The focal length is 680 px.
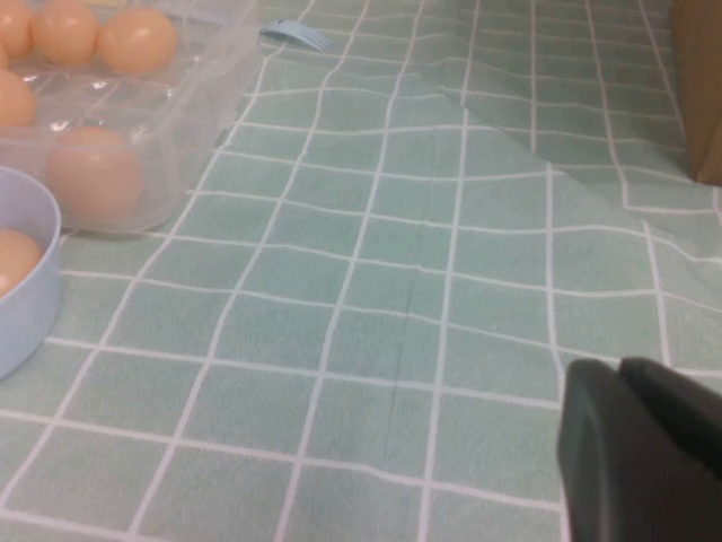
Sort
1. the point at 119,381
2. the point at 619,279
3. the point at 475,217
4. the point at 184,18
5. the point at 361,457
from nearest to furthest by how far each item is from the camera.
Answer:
the point at 361,457
the point at 119,381
the point at 619,279
the point at 475,217
the point at 184,18

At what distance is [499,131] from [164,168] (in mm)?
193

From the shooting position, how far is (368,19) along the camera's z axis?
21.65 inches

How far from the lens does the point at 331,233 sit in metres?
0.343

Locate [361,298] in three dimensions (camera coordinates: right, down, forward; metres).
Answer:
(0.004, 0.009, 0.307)

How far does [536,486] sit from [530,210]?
0.517 ft

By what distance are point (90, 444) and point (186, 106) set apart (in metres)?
0.168

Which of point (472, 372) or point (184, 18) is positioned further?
point (184, 18)

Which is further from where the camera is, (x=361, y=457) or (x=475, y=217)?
(x=475, y=217)

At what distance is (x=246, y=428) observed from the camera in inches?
10.08

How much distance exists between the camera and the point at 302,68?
473 mm

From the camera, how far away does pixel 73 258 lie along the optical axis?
12.75 inches

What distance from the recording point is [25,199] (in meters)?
0.302

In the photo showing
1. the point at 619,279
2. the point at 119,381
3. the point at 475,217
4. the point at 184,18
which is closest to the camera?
the point at 119,381

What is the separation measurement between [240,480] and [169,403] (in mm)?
45

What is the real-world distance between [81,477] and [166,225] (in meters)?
0.142

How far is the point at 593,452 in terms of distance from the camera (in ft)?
0.326

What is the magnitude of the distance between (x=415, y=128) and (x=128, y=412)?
0.790 feet

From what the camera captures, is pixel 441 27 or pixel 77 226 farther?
pixel 441 27

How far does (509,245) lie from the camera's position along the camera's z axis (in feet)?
1.102

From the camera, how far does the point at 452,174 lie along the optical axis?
378 millimetres

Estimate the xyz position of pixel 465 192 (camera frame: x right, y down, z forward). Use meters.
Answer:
(0.061, -0.046, 0.366)

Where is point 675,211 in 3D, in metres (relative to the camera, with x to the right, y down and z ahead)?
(0.171, -0.035, 0.364)
